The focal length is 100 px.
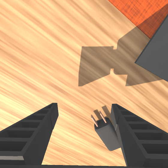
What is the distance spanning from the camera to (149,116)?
0.140m

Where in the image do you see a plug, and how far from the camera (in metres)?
(106, 132), 0.127 metres

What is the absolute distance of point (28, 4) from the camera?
93mm

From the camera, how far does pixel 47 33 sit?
10.1cm

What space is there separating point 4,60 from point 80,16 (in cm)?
9.7

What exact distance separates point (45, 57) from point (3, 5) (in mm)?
58

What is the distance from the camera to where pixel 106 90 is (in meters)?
0.125

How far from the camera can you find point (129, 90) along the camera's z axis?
0.411ft

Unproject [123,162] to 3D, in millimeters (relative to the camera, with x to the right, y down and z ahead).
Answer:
(72, 143, 176)

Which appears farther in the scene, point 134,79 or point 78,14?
point 134,79

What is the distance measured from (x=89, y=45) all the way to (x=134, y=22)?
0.050 m

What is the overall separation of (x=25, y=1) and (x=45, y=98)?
0.105m

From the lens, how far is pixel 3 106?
132 millimetres

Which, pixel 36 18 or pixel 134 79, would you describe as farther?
pixel 134 79

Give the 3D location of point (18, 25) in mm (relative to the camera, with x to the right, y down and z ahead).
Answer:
(-68, -60, 99)

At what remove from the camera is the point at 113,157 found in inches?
6.73

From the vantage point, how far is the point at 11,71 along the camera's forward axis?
0.115 metres

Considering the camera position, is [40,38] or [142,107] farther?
[142,107]
